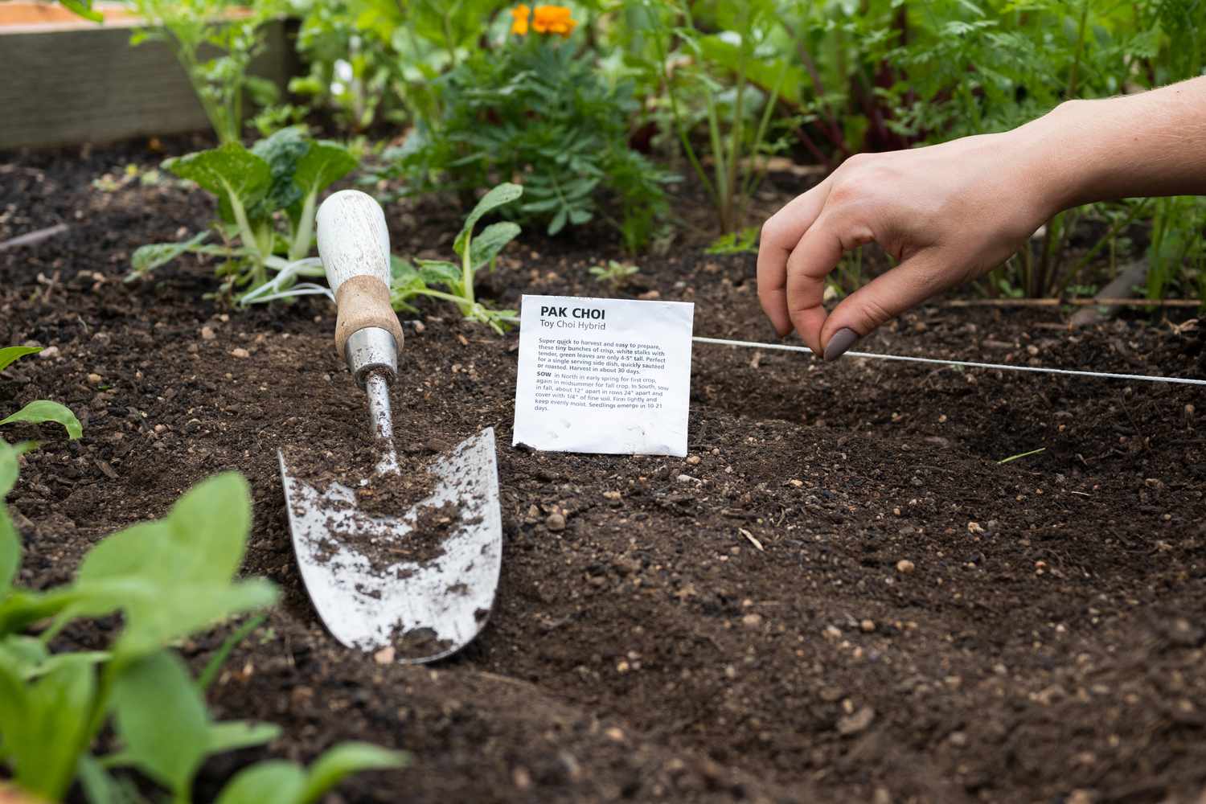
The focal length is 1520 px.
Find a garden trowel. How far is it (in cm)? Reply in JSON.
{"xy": [334, 512], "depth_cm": 60.3}
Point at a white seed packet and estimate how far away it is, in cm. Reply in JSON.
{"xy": [602, 375], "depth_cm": 68.1}
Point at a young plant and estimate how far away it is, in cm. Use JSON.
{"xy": [257, 205], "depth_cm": 81.6}
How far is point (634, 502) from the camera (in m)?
0.64
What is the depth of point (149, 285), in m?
0.84
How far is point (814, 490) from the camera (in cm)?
64.8
